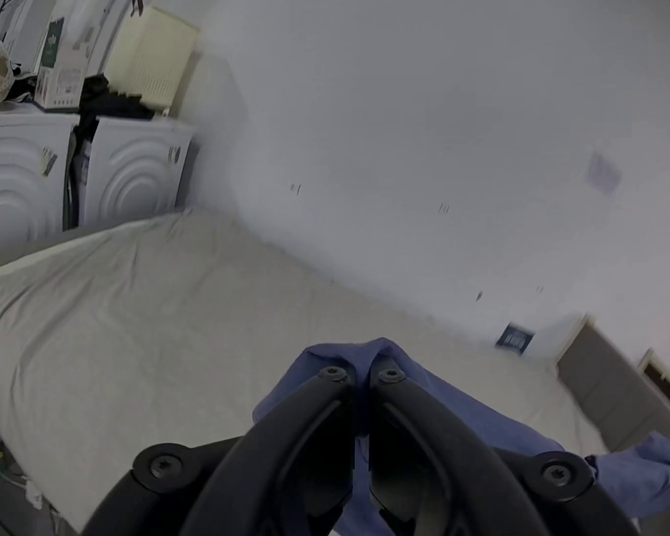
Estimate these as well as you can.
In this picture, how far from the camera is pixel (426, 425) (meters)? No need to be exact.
About 0.06 m.

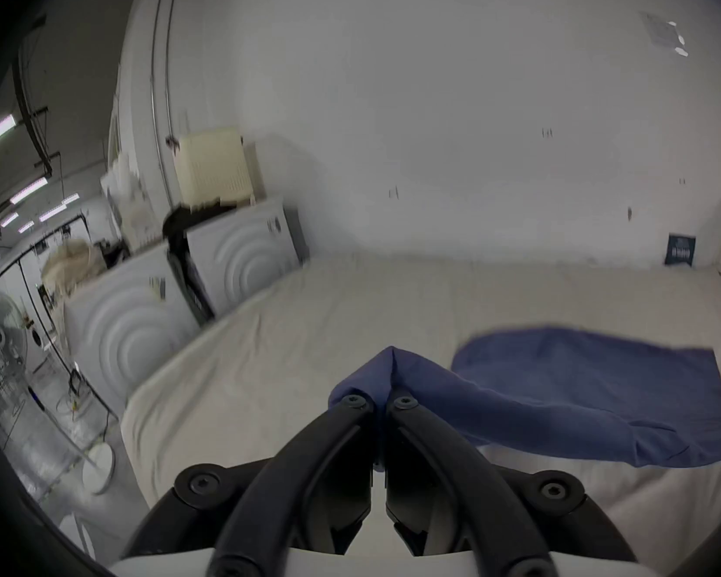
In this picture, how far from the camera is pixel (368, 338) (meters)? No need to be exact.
About 0.57 m.

